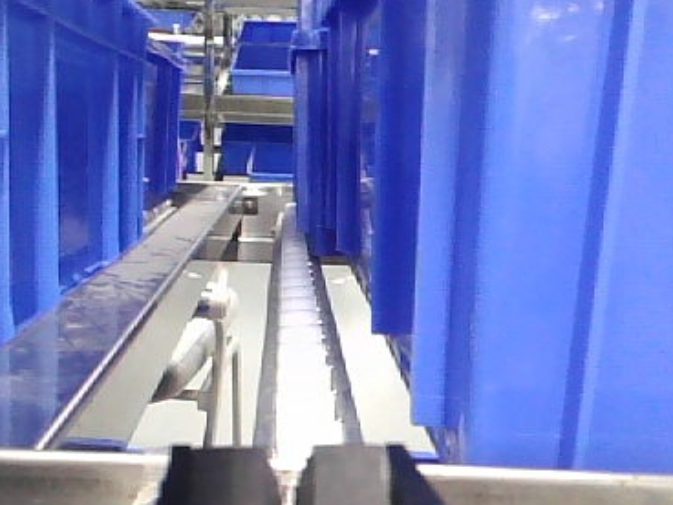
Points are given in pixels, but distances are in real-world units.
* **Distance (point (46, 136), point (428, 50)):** 20.6 centimetres
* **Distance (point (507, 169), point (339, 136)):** 42.2 centimetres
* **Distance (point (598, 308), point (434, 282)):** 4.0 centimetres
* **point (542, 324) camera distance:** 22.6 centimetres
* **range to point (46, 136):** 37.1 centimetres
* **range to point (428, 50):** 22.4 centimetres
